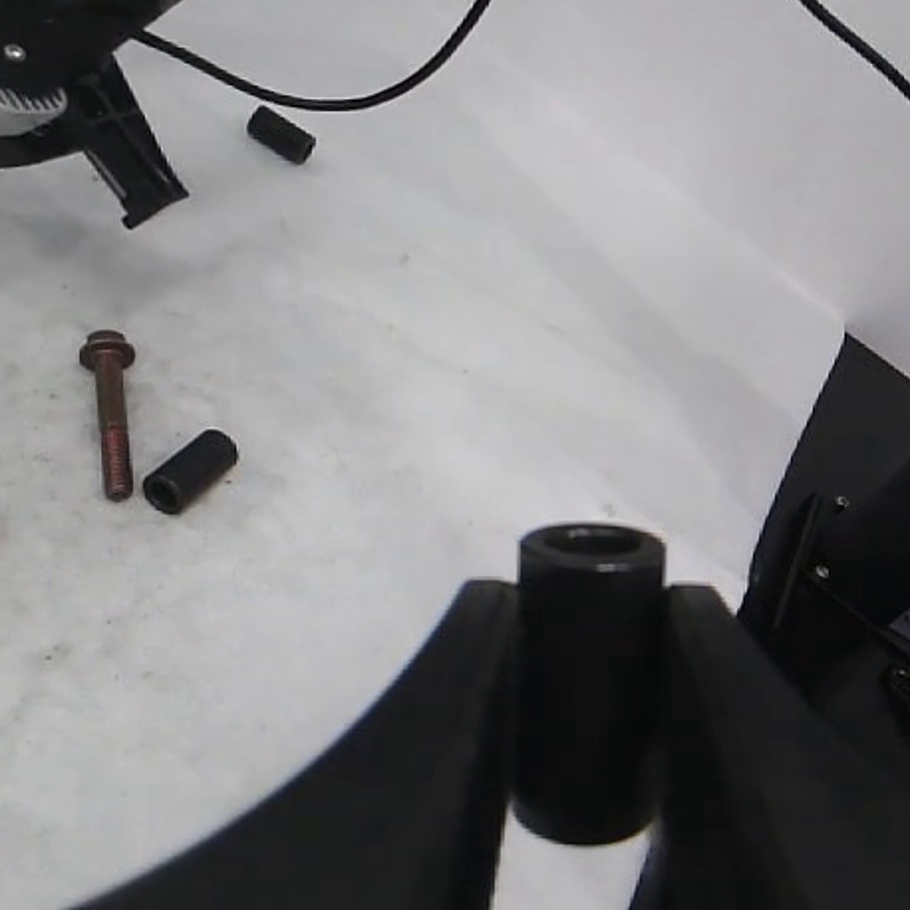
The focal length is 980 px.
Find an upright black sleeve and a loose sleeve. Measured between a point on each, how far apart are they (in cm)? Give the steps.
Upright black sleeve: at (587, 682), depth ≈ 10.7 cm
Loose sleeve: at (189, 469), depth ≈ 36.2 cm
Difference across the image ≈ 14.3 cm
Depth difference = 36.2 - 10.7 = 25.5 cm
Straight-line distance = √(difference across the image² + depth difference²) = √(14.3² + 25.5²) = 29.2 cm
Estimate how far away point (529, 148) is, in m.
0.71
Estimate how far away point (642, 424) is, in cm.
54.7
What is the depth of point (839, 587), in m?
0.52
